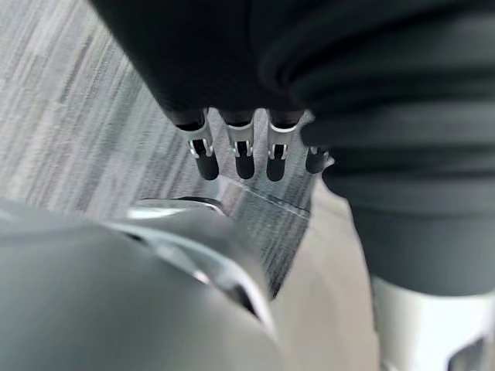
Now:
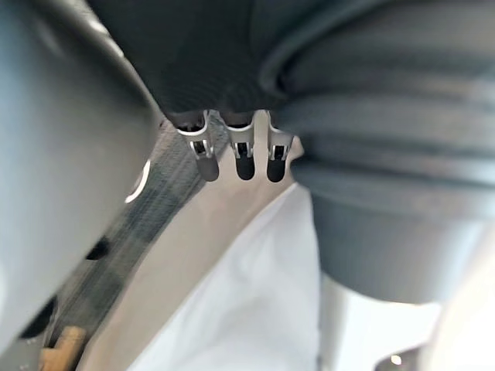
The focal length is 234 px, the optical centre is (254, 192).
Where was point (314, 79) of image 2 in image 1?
on the gripper
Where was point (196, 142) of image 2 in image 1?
on the gripper
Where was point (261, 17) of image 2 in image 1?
on the gripper
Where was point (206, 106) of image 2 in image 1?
on the gripper
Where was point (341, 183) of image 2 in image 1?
moved
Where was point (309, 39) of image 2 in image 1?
on the gripper
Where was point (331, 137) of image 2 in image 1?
on the gripper
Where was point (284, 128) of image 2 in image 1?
on the gripper
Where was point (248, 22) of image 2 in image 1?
on the gripper
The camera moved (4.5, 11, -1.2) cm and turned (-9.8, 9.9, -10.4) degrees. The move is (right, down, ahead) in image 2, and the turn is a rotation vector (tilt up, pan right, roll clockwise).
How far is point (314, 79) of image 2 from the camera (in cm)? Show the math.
In image 1: it moves with the camera, so can't triangulate
Depth by eye ~ 6.1 cm
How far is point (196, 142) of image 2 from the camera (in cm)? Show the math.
In image 1: it moves with the camera, so can't triangulate
Depth by eye ~ 13.4 cm
